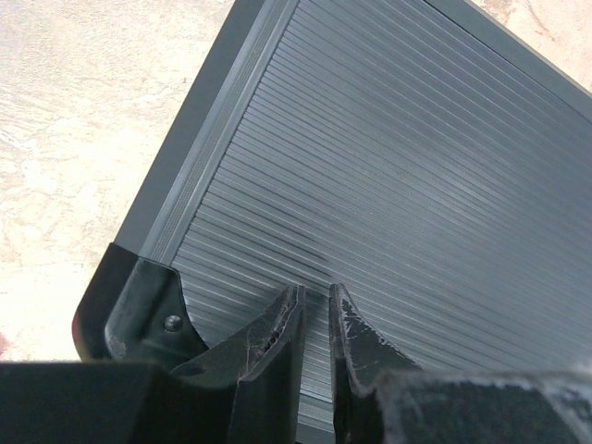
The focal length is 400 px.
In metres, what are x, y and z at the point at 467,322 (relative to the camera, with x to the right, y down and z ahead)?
(0.077, 0.045, 0.170)

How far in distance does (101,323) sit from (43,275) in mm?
108

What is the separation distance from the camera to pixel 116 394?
0.108 feet

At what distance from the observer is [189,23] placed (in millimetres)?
235

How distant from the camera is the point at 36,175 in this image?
222 mm

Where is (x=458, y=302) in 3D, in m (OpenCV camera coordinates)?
(0.072, 0.035, 0.168)

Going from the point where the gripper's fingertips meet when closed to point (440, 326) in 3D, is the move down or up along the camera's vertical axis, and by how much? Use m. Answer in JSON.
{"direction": "down", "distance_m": 0.019}

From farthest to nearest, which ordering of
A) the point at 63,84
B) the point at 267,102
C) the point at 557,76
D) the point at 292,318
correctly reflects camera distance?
the point at 63,84 > the point at 557,76 > the point at 267,102 > the point at 292,318

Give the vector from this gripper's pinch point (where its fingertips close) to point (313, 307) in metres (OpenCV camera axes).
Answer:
(-0.001, 0.007, 0.008)

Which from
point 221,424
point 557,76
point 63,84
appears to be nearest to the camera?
point 221,424

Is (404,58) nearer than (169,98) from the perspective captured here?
Yes

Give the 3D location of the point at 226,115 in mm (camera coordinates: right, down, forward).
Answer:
(-25, -38, 146)

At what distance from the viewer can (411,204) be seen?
0.533ft

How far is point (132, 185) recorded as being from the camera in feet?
0.759

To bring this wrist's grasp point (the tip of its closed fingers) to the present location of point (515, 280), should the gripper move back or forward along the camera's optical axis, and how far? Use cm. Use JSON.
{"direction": "forward", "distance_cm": 2.6}

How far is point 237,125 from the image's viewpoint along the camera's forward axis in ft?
0.482

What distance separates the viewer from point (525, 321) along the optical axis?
176 mm

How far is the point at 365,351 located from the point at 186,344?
8.4cm

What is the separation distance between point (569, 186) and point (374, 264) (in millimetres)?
107

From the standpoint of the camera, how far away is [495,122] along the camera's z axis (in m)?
0.169

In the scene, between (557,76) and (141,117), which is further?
(141,117)

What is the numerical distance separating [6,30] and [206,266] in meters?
0.176

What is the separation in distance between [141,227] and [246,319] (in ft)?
0.162

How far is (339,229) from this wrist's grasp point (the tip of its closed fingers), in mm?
27

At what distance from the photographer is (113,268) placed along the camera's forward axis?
14.3 centimetres

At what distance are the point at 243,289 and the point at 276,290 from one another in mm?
12

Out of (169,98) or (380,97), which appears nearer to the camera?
(380,97)
